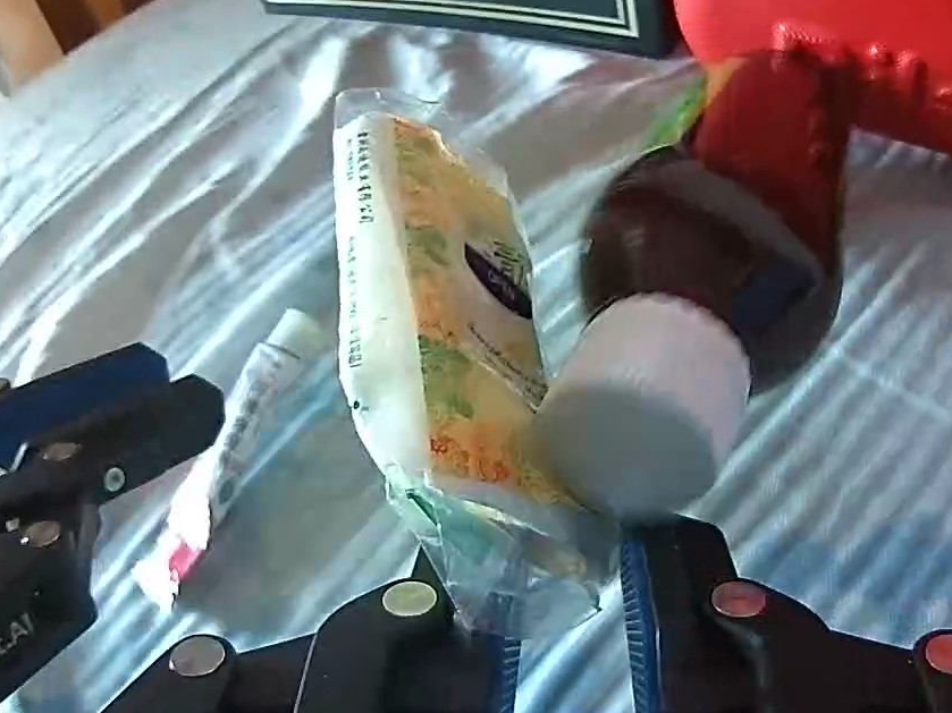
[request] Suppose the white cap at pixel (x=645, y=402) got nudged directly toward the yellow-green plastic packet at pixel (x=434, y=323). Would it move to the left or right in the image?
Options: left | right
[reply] left
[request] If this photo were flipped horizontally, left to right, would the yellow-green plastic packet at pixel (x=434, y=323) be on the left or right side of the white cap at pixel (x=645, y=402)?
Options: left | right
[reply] right
